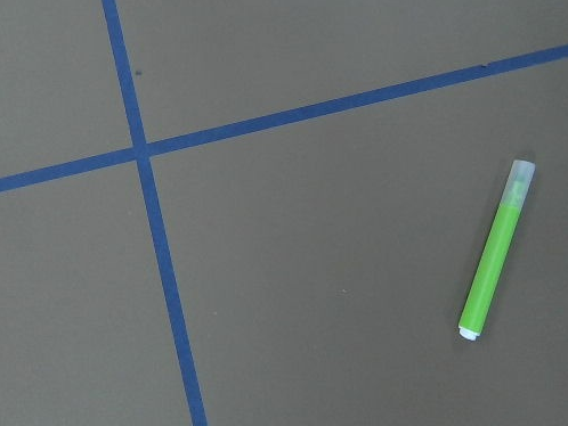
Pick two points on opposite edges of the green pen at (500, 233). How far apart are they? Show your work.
Physical size ~ 13.5 cm
Endpoints: (466, 337), (525, 160)
Apparent size = sqrt((525 - 466)**2 + (337 - 160)**2) = 187 px
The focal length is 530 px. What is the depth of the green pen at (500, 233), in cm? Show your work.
Depth = focal length * physical size / apparent size = 530 * 13.5 / 187 = 38.3 cm
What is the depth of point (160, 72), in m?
0.40
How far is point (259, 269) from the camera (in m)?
0.39
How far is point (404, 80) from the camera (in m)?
0.41
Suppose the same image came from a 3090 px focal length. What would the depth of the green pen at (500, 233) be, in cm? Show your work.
Depth = focal length * physical size / apparent size = 3090 * 13.5 / 187 = 223.1 cm
